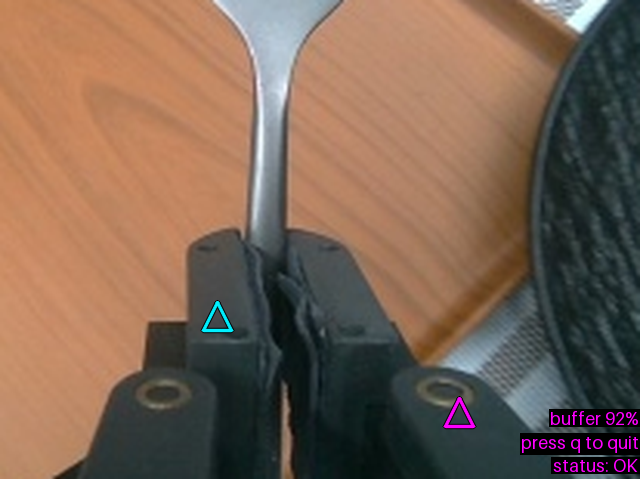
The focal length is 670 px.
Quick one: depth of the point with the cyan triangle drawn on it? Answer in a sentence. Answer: In camera coordinates, the point with the cyan triangle drawn on it has a depth of 8.0 centimetres.
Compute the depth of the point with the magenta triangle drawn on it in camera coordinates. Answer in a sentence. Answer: The distance from the camera to the point with the magenta triangle drawn on it is 7.0 centimetres.
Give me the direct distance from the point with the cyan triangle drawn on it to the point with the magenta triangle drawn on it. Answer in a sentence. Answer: The real-world distance between the point with the cyan triangle drawn on it and the point with the magenta triangle drawn on it is approximately 2.9 centimetres.
